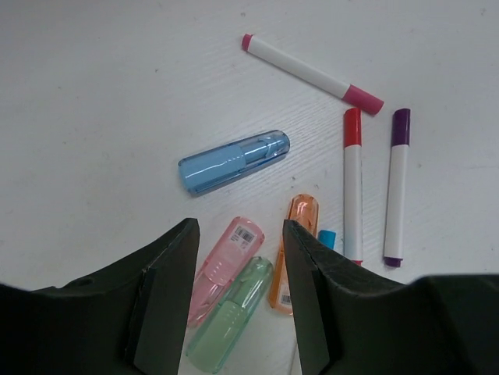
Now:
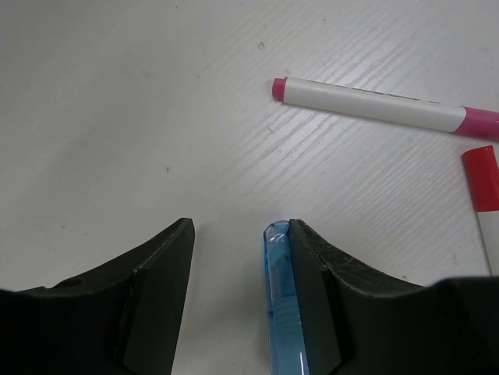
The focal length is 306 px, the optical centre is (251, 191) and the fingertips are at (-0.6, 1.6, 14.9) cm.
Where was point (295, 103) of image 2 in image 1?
[255, 54]
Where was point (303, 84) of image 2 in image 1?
[262, 42]
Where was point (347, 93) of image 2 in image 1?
[287, 56]
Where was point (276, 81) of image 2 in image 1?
[245, 36]
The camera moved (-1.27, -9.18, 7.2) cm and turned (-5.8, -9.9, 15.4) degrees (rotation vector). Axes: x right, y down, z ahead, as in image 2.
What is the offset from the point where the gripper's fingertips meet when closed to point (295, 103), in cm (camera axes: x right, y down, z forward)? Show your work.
Same point in image 1: (255, 54)
Lens distortion: small
Corrected for the turn = (255, 54) rotated by (5.8, 9.9, -15.4) degrees = (266, 11)
Disparity in y = 11 - 103 = -92 px
Pixels from centre = 11 - 191 = -180 px
Depth = (focal length * move down - pixels from centre * move ahead) / disparity = (306 * (-9.18) - (-180) * 7.2) / (-92) = (-2809.08 - (-1296)) / (-92) = -1513.08 / (-92) = 16.4 cm
Right of the camera = (x - centre x) * depth / focal length = (295 - 251) * 16.4 / 306 = 2.4 cm
Down from the camera = (y - centre y) * depth / focal length = (103 - 191) * 16.4 / 306 = -4.7 cm
Offset = (right, down, depth) - fingertips = (2.4, -4.7, 16.4) - (-0.6, 1.6, 14.9) = (3.0, -6.3, 1.5) cm
Between the fingers? no
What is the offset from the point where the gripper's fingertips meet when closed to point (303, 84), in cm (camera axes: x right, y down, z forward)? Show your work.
Same point in image 1: (262, 42)
Lens distortion: small
Corrected for the turn = (262, 42) rotated by (5.8, 9.9, -15.4) degrees = (270, -5)
Disparity in y = -5 - 84 = -89 px
Pixels from centre = -5 - 191 = -196 px
Depth = (focal length * move down - pixels from centre * move ahead) / disparity = (306 * (-9.18) - (-196) * 7.2) / (-89) = (-2809.08 - (-1411.2)) / (-89) = -1397.88 / (-89) = 15.7 cm
Right of the camera = (x - centre x) * depth / focal length = (303 - 251) * 15.7 / 306 = 2.7 cm
Down from the camera = (y - centre y) * depth / focal length = (84 - 191) * 15.7 / 306 = -5.5 cm
Offset = (right, down, depth) - fingertips = (2.7, -5.5, 15.7) - (-0.6, 1.6, 14.9) = (3.3, -7.1, 0.8) cm
Between the fingers? no
